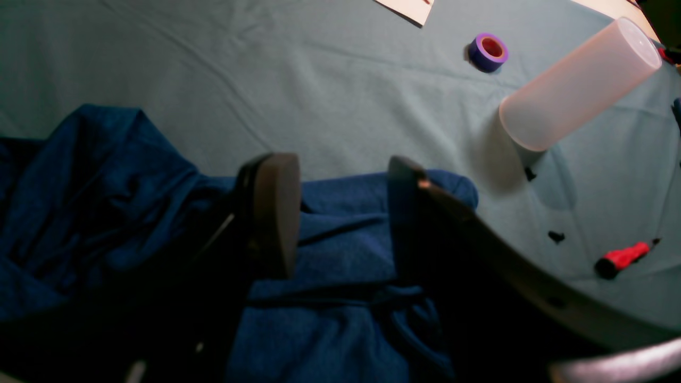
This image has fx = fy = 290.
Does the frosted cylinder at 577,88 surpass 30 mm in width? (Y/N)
Y
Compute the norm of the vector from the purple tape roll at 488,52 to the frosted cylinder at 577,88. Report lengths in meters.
It's about 0.140 m.
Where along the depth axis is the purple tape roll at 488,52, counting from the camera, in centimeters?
Around 39.4 cm.
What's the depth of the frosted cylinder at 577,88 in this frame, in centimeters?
Roughly 28.8 cm.
